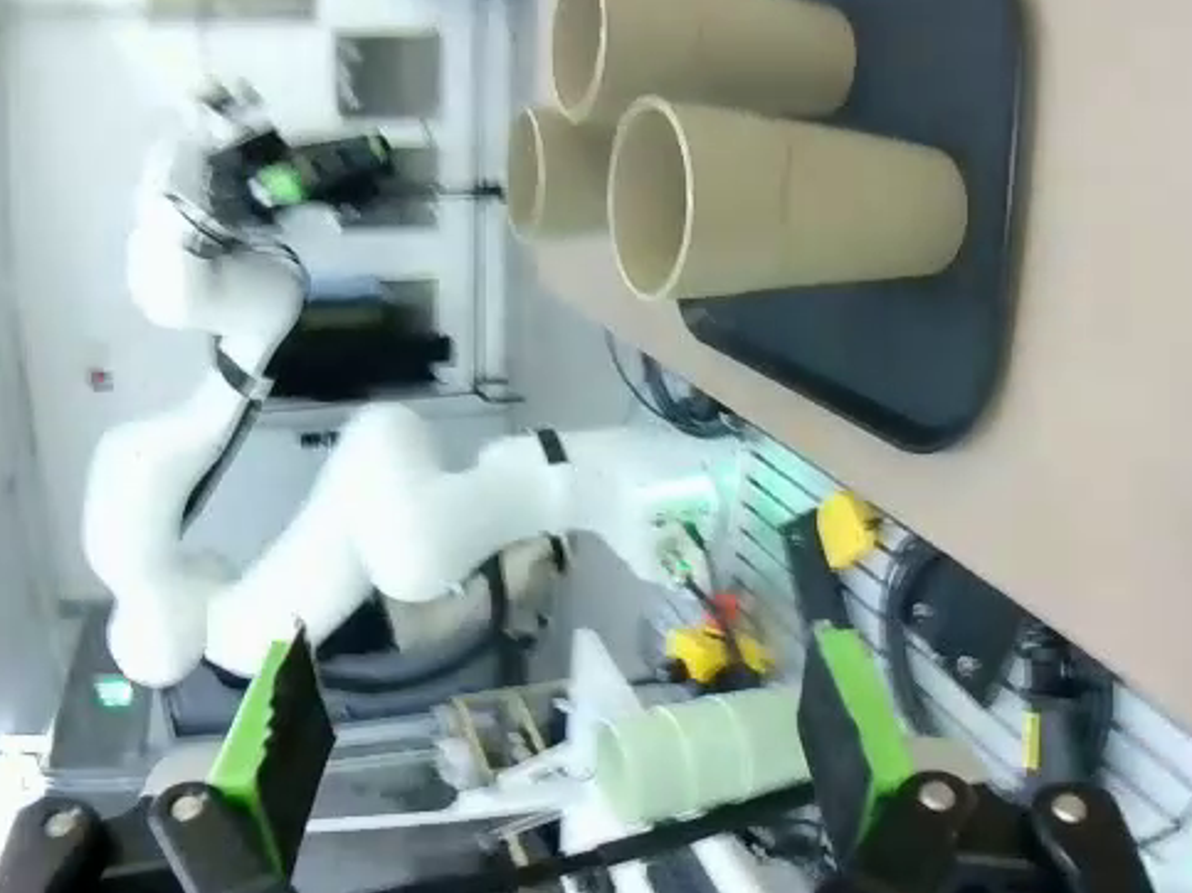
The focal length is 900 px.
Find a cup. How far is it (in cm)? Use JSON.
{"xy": [731, 203], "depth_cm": 34.2}
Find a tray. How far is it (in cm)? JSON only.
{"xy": [902, 356], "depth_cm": 45.4}
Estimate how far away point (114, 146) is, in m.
3.71
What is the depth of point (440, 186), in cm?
404.9
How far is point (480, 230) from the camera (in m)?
4.12
